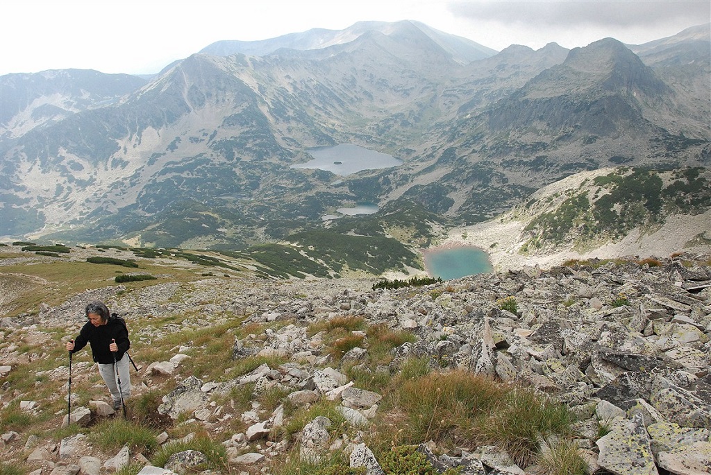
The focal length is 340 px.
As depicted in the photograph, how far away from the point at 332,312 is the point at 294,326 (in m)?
2.20

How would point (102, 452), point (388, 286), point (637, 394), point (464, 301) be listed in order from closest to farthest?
point (637, 394) → point (102, 452) → point (464, 301) → point (388, 286)

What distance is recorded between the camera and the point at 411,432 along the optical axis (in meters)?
5.16

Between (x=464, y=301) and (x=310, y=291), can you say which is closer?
(x=464, y=301)

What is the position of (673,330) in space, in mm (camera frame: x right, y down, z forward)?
(8026, 2346, 8531)

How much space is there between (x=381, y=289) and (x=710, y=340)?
19503mm

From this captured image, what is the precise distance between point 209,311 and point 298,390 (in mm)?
19223

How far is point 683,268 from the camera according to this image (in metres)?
16.2

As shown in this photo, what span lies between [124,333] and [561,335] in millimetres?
11724

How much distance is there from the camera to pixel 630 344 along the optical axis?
7.84 metres

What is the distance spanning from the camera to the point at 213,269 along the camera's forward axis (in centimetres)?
6400

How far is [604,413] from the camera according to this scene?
16.4 ft

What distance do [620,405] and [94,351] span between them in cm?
1164

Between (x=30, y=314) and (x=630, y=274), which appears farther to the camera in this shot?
(x=30, y=314)

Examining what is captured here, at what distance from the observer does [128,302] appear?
30.0 m

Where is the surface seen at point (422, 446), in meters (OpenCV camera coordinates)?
(0.93, 2.89, 4.68)

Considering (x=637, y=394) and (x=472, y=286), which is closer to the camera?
(x=637, y=394)

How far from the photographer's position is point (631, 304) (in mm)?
11414

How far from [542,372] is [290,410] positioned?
210 inches

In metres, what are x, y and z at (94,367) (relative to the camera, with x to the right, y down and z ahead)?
(-10.27, 5.13, 13.30)

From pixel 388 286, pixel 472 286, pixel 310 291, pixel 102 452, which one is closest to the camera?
pixel 102 452

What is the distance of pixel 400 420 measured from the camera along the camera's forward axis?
18.6 ft

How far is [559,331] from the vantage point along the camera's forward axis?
9.30 m
